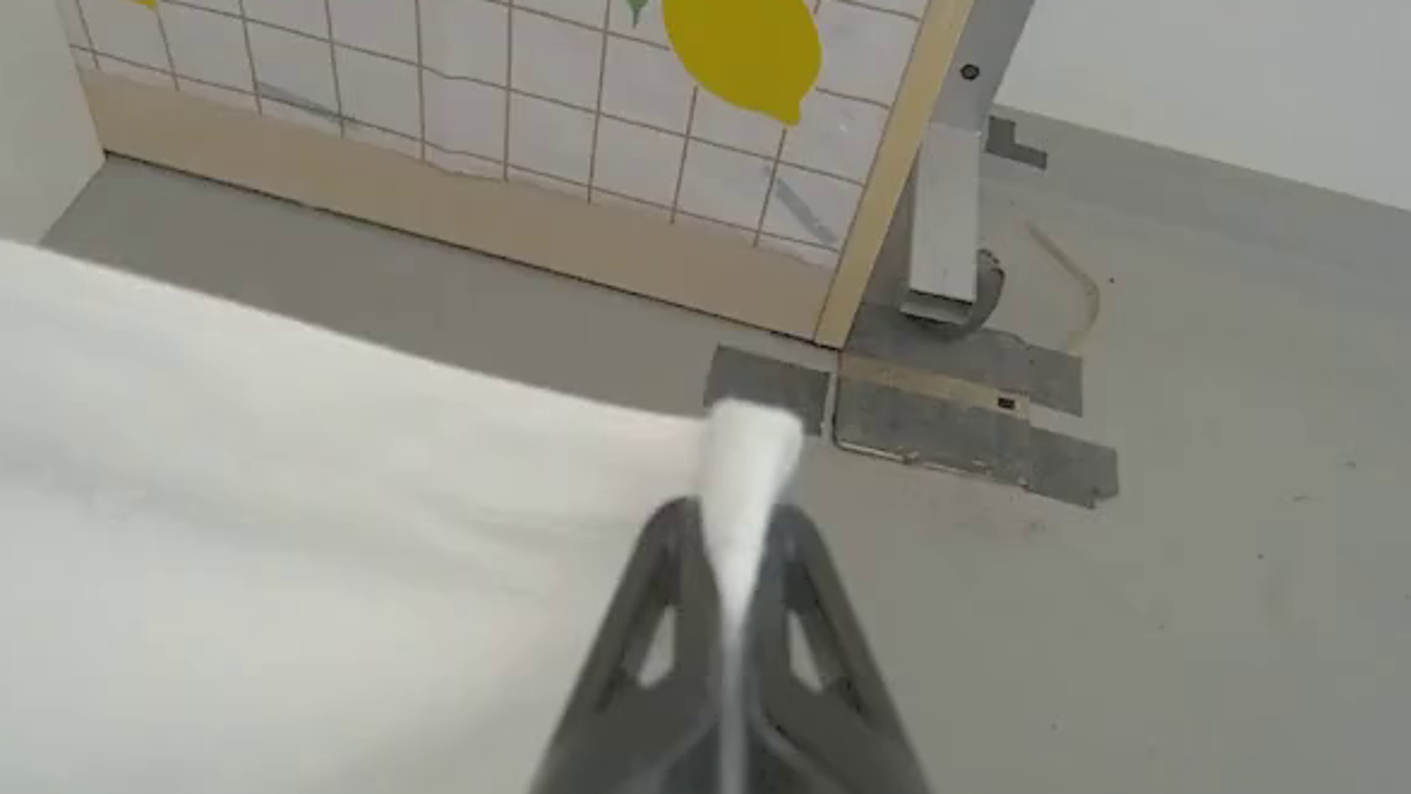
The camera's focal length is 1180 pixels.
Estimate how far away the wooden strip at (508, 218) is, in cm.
71.5
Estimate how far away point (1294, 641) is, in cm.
64.5
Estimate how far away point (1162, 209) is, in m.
0.827
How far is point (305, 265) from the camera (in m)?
0.715
